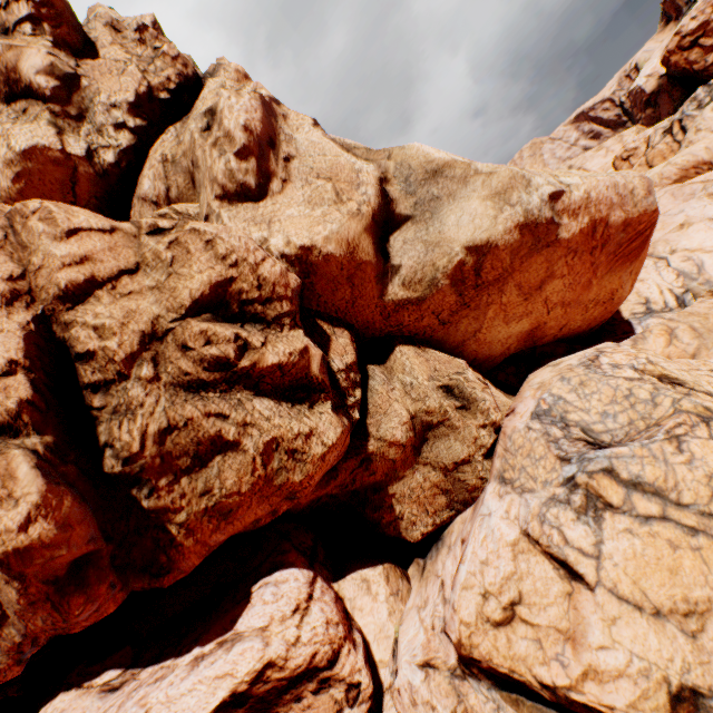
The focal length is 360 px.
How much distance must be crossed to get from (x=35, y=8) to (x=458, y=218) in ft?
45.5

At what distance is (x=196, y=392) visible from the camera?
7.06m

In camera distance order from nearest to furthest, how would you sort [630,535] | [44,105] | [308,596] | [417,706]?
[630,535], [417,706], [308,596], [44,105]

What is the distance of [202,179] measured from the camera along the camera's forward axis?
8.77 meters

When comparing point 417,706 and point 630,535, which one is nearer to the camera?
point 630,535

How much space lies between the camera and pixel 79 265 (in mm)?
6449

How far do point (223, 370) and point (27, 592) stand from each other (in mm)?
4471

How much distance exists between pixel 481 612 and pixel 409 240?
795 cm

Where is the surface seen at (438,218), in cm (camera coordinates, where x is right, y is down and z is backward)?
(194, -326, -845)

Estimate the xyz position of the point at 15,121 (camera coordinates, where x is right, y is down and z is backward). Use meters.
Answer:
(-9.77, -6.71, -10.20)

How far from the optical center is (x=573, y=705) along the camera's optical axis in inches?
226

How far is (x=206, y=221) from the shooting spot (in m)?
8.73

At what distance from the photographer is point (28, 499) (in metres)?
5.19

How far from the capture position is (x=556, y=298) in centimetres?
907

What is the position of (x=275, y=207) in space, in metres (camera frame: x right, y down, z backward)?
(-1.87, -3.45, -8.27)

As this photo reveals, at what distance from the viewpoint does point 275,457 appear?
737cm

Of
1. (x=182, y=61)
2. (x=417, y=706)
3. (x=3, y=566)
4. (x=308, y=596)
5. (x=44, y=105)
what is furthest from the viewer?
(x=182, y=61)

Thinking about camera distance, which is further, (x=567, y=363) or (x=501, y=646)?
(x=567, y=363)

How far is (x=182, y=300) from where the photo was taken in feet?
22.2

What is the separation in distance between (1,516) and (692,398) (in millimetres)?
12005

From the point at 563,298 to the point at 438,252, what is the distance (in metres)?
3.56

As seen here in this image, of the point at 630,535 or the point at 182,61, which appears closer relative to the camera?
the point at 630,535

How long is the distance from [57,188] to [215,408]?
8854mm
